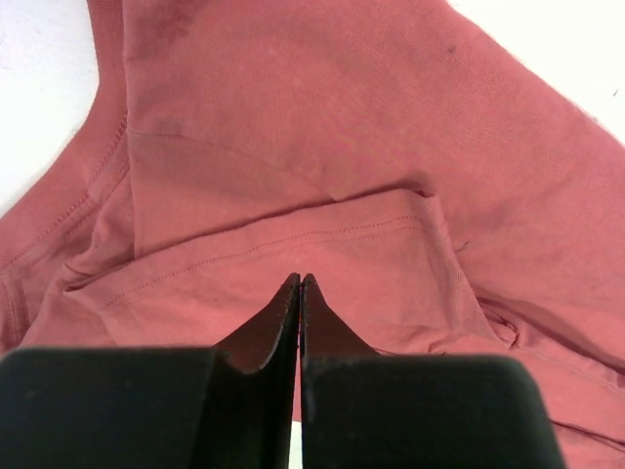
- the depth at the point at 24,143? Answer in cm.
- roughly 16.8 centimeters
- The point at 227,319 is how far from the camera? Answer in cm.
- roughly 19.7 centimeters
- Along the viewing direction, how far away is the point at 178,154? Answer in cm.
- roughly 16.0 centimeters
